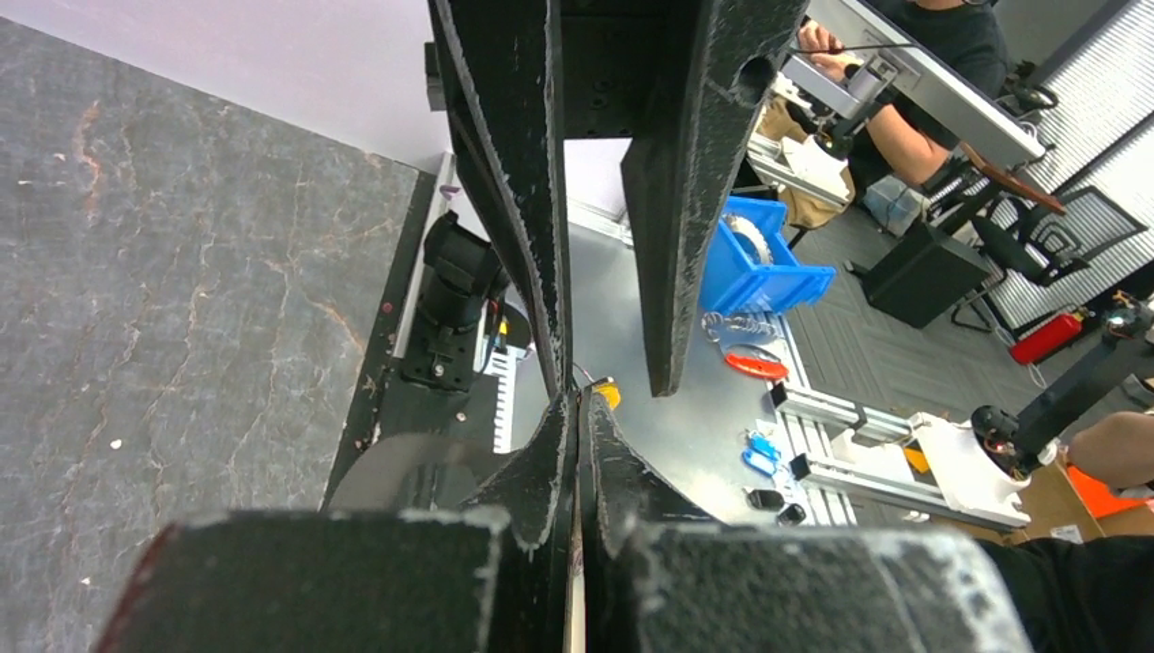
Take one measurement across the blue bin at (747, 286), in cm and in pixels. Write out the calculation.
True span ~ 18.6 cm
Edges: (764, 311), (777, 201)
Span in the image = sqrt((777 - 764)**2 + (311 - 201)**2) = 111 px
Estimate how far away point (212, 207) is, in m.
0.604
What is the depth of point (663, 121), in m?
0.130
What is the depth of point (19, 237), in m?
0.496
